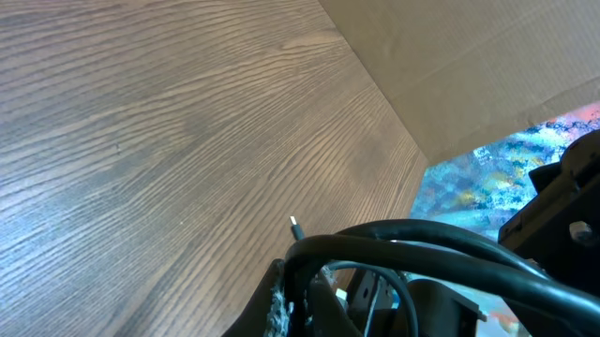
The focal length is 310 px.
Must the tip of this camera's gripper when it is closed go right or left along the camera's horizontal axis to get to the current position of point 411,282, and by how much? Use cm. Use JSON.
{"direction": "right", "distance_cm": 12.3}

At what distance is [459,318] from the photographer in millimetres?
298

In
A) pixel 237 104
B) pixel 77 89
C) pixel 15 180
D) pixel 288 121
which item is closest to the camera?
pixel 15 180

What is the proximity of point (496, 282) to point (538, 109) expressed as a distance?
75.6cm

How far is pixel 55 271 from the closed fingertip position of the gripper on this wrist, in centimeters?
25.4

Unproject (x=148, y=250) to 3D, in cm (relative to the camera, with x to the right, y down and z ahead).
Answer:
(-14.9, 8.0, 29.6)

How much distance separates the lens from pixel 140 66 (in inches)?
14.32

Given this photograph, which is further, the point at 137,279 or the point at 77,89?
the point at 77,89

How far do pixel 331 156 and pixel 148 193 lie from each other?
1.027ft

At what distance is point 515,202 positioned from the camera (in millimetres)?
772

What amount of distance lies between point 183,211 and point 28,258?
0.130m

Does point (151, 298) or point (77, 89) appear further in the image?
point (77, 89)

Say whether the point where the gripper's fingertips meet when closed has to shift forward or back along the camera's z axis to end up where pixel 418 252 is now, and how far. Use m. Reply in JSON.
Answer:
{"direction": "back", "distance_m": 0.028}

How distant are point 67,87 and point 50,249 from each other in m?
0.160

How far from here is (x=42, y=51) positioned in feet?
0.985

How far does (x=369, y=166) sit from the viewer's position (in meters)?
0.613

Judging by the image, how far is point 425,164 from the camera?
2.589 ft

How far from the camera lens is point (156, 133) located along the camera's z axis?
0.345 m

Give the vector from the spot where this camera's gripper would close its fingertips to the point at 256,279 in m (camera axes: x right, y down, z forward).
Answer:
(-0.052, 0.097, 0.263)

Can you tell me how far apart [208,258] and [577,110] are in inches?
29.92

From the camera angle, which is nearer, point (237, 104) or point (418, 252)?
point (418, 252)

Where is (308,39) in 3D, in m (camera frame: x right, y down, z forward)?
(0.017, -0.274, 0.645)

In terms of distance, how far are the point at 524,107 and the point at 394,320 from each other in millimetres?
586

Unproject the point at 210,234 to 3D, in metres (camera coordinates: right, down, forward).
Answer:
(-0.102, 0.074, 0.342)

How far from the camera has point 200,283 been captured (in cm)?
31.5

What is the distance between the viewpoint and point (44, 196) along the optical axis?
0.258 meters

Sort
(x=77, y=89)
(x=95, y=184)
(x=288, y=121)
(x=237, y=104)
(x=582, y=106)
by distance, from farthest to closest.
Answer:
(x=582, y=106)
(x=288, y=121)
(x=237, y=104)
(x=77, y=89)
(x=95, y=184)
